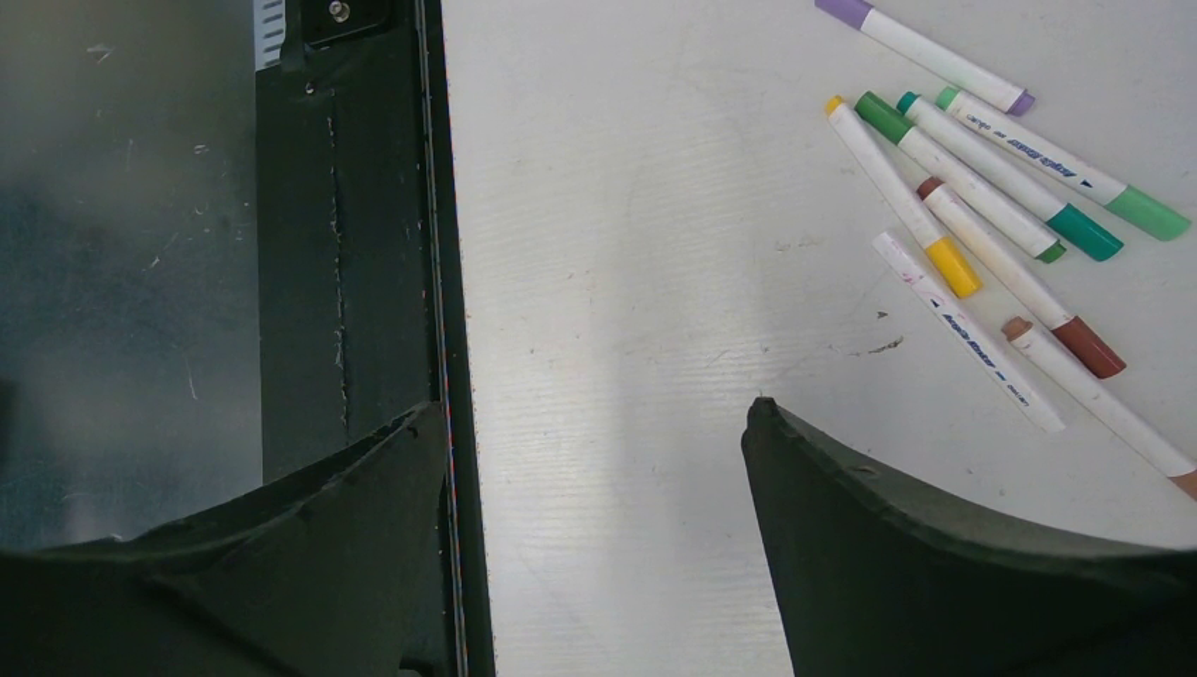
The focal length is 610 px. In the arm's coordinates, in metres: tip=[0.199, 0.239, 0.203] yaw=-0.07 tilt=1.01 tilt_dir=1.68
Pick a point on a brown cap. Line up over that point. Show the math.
Brown cap: pixel (1079, 337)
Going straight down, the gripper lands at: (691, 412)
Error right in the picture ≈ 0.181 m
Error up in the picture ≈ 0.035 m
Picture right, in the arm's axes = (cos(yaw), sin(yaw)) = (cos(-0.07), sin(-0.07)) = (0.998, -0.070)
Picture up, in the arm's axes = (-sin(yaw), cos(yaw)) = (0.070, 0.998)
Move = error right × picture right + error up × picture up = 0.181 × (0.998, -0.070) + 0.035 × (0.070, 0.998) = (0.183, 0.022) m
Target = tip + move = (0.199, 0.239) + (0.183, 0.022) = (0.382, 0.261) m
Distance to move = √(0.183² + 0.022²) = 0.184 m
Already lined up (within 0.02 m)? 0.184 ≥ 0.02, so no
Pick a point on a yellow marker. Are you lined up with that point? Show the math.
Yellow marker: pixel (929, 233)
Going straight down, the gripper lands at: (691, 412)
Error right in the picture ≈ 0.120 m
Error up in the picture ≈ 0.089 m
Picture right, in the arm's axes = (cos(yaw), sin(yaw)) = (cos(-0.07), sin(-0.07)) = (0.998, -0.070)
Picture up, in the arm's axes = (-sin(yaw), cos(yaw)) = (0.070, 0.998)
Move = error right × picture right + error up × picture up = 0.120 × (0.998, -0.070) + 0.089 × (0.070, 0.998) = (0.126, 0.080) m
Target = tip + move = (0.199, 0.239) + (0.126, 0.080) = (0.325, 0.319) m
Distance to move = √(0.126² + 0.080²) = 0.149 m
Lined up (within 0.02 m)? 0.149 ≥ 0.02, so no
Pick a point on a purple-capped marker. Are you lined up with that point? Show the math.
Purple-capped marker: pixel (995, 90)
Going straight down, the gripper lands at: (691, 412)
Error right in the picture ≈ 0.155 m
Error up in the picture ≈ 0.160 m
Picture right, in the arm's axes = (cos(yaw), sin(yaw)) = (cos(-0.07), sin(-0.07)) = (0.998, -0.070)
Picture up, in the arm's axes = (-sin(yaw), cos(yaw)) = (0.070, 0.998)
Move = error right × picture right + error up × picture up = 0.155 × (0.998, -0.070) + 0.160 × (0.070, 0.998) = (0.166, 0.149) m
Target = tip + move = (0.199, 0.239) + (0.166, 0.149) = (0.365, 0.388) m
Distance to move = √(0.166² + 0.149²) = 0.223 m
Lined up (within 0.02 m)? 0.223 ≥ 0.02, so no
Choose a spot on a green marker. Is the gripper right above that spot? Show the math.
Green marker: pixel (1128, 203)
Going straight down, the gripper lands at: (691, 412)
Error right in the picture ≈ 0.204 m
Error up in the picture ≈ 0.096 m
Picture right, in the arm's axes = (cos(yaw), sin(yaw)) = (cos(-0.07), sin(-0.07)) = (0.998, -0.070)
Picture up, in the arm's axes = (-sin(yaw), cos(yaw)) = (0.070, 0.998)
Move = error right × picture right + error up × picture up = 0.204 × (0.998, -0.070) + 0.096 × (0.070, 0.998) = (0.210, 0.082) m
Target = tip + move = (0.199, 0.239) + (0.210, 0.082) = (0.409, 0.321) m
Distance to move = √(0.210² + 0.082²) = 0.225 m
Lined up (within 0.02 m)? 0.225 ≥ 0.02, so no
